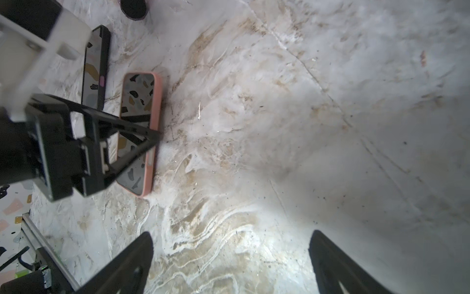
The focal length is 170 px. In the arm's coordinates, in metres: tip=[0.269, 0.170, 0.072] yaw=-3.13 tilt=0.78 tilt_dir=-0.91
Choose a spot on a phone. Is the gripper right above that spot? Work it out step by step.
Phone: at (141, 98)
Spot straight below the gripper: (264, 215)
Gap right in the picture ≈ -0.154 m
Gap up in the picture ≈ 0.122 m
Picture right, in the arm's axes = (cos(yaw), sin(yaw)) = (cos(-3.13), sin(-3.13)) = (-1.000, -0.012)
Picture up, in the arm's axes = (-sin(yaw), cos(yaw)) = (0.012, -1.000)
Move = gap right · picture right + gap up · picture up = -0.154 · (-1.000, -0.012) + 0.122 · (0.012, -1.000) = (0.155, -0.120) m
Target = tip + move = (0.269, 0.170) + (0.155, -0.120) = (0.424, 0.050) m
Distance to move = √(0.155² + (-0.120)²) = 0.196 m
Lined up (within 0.02 m)? 0.196 ≥ 0.02, so no
